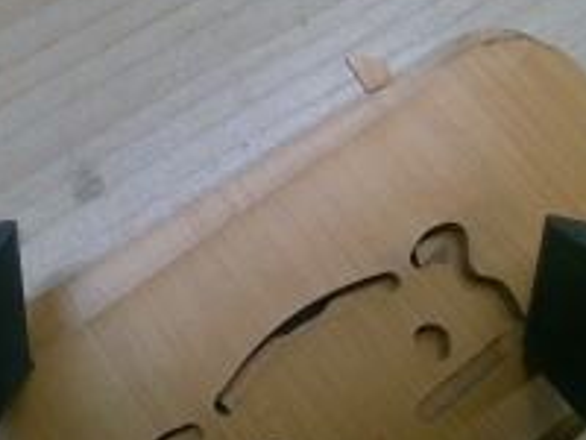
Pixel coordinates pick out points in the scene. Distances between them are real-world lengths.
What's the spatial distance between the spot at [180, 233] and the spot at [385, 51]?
6 centimeters.
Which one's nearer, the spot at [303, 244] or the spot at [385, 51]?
The spot at [303, 244].
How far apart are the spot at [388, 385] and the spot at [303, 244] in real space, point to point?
3 centimeters.
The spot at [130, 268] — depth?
11 centimeters.
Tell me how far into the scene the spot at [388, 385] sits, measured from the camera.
10 centimeters.
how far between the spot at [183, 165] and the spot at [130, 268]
2 centimeters.
